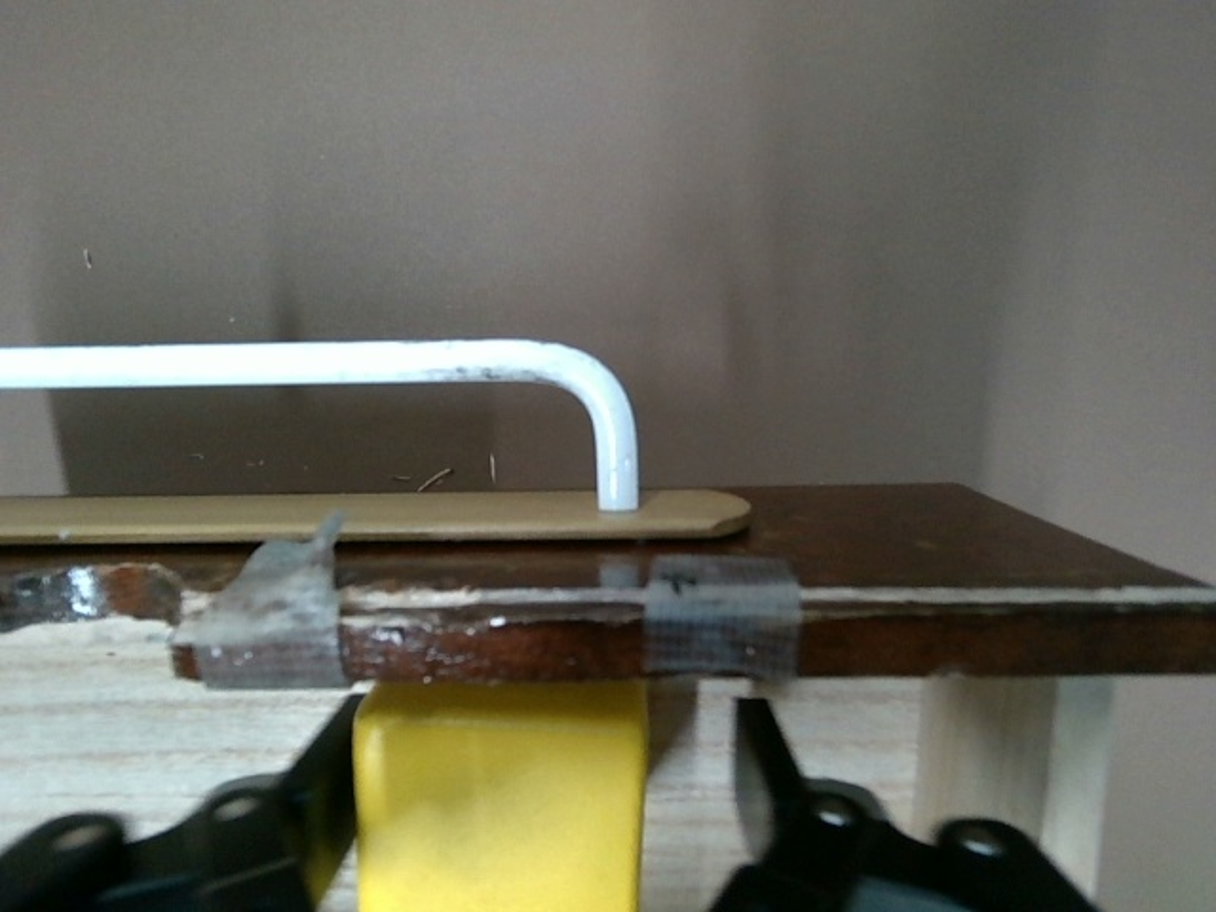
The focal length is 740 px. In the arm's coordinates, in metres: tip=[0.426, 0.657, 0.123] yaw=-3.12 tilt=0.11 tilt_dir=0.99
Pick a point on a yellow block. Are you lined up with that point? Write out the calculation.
Yellow block: at (500, 797)
Going straight down, the gripper lands at: (564, 726)
Error right in the picture ~ -0.008 m
Error up in the picture ~ 0.007 m, ignoring height (the point only appears below the landing spot because of the viewpoint)
Picture right, in the arm's axes = (cos(yaw), sin(yaw)) = (cos(-3.12), sin(-3.12)) = (-1.000, -0.022)
Picture up, in the arm's axes = (-sin(yaw), cos(yaw)) = (0.022, -1.000)
Move = error right * picture right + error up * picture up = -0.008 * (-1.000, -0.022) + 0.007 * (0.022, -1.000) = (0.008, -0.007) m
Goal = tip + move = (0.426, 0.657) + (0.008, -0.007) = (0.434, 0.650) m
Length of the move = sqrt(0.008**2 + (-0.007)**2) = 0.011 m
Lined up (within 0.02 m)? 0.011 < 0.02, so yes
